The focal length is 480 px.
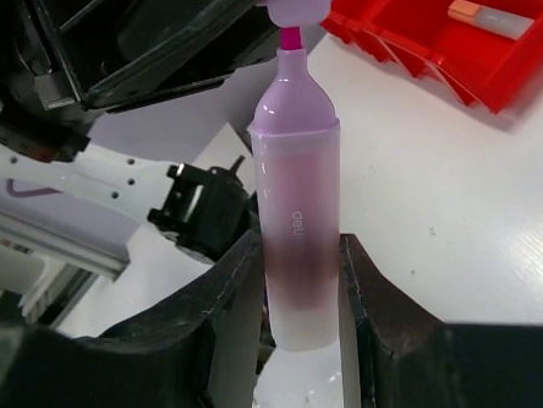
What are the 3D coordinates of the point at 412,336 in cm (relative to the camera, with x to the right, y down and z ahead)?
(2.1, 2.0, 7.1)

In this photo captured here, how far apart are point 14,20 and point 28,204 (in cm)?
57.3

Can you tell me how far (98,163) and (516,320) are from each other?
0.38 meters

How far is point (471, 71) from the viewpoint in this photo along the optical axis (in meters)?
0.47

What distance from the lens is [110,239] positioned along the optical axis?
817 millimetres

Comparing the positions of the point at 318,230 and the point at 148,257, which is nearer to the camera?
the point at 318,230

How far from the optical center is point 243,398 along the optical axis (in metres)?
0.11

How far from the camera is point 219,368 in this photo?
0.274 ft

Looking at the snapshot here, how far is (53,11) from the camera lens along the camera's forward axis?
0.15m

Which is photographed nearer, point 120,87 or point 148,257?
point 120,87

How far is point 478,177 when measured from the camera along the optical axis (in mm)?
410

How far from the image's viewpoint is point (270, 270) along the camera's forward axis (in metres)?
0.14

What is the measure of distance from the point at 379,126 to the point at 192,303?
47.4cm

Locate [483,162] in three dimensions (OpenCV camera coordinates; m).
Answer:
(0.191, -0.037, 0.414)

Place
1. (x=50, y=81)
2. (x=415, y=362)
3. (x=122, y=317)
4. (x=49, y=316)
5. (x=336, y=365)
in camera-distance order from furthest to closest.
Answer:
(x=49, y=316), (x=122, y=317), (x=336, y=365), (x=50, y=81), (x=415, y=362)

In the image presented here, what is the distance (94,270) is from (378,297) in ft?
2.57

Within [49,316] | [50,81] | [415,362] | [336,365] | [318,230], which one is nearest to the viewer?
[415,362]

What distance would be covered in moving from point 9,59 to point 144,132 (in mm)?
521

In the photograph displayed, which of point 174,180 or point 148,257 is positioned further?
point 148,257

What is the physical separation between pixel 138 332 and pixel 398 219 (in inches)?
15.96

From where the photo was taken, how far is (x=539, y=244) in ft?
1.14

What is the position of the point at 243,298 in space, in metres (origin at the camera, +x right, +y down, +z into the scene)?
(-0.006, 0.020, 0.106)

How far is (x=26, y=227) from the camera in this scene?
0.73 meters
